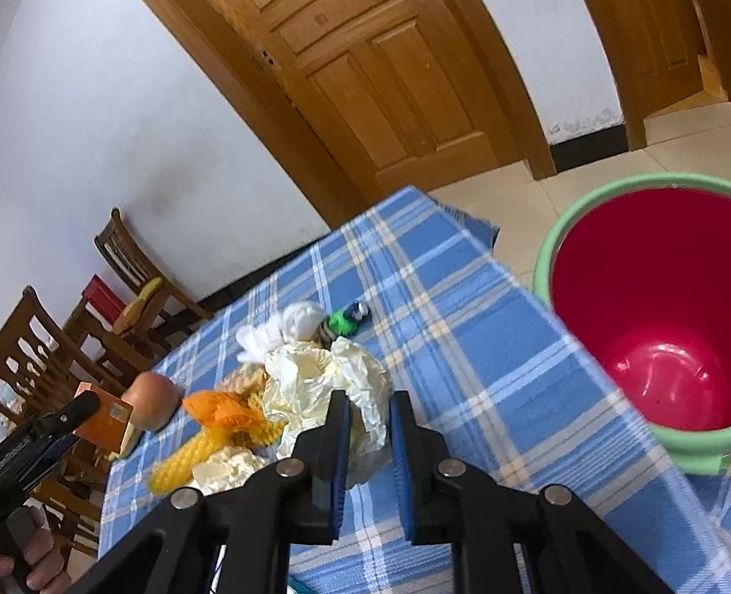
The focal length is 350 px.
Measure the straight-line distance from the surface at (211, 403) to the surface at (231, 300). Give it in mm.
approx. 1852 mm
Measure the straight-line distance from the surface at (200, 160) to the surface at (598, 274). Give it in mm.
approx. 1529 mm
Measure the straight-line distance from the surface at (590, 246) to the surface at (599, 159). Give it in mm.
approx. 1180 mm
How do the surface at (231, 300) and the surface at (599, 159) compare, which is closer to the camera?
the surface at (599, 159)
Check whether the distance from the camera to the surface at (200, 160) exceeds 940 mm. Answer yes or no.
yes
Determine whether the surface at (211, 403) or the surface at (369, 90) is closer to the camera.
the surface at (211, 403)
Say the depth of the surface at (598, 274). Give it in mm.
approx. 291 mm
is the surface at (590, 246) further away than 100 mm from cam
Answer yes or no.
yes
